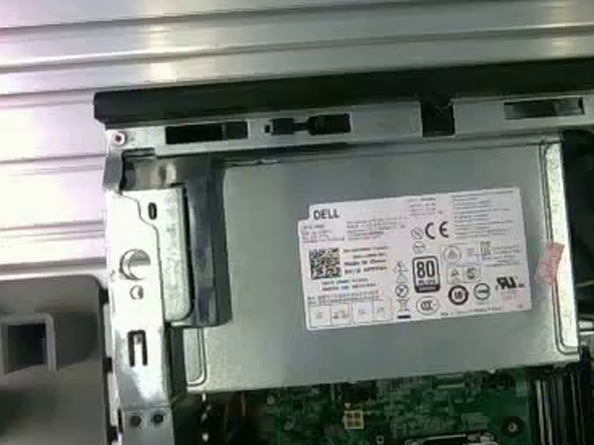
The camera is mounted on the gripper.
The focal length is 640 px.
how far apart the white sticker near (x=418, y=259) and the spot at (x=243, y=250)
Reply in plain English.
2.3 inches
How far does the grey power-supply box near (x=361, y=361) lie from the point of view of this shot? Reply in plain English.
Its depth is about 8.5 inches.
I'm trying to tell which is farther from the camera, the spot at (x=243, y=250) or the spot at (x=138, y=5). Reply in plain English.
The spot at (x=138, y=5) is more distant.
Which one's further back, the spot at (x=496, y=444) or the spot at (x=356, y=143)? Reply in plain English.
Farther: the spot at (x=496, y=444)
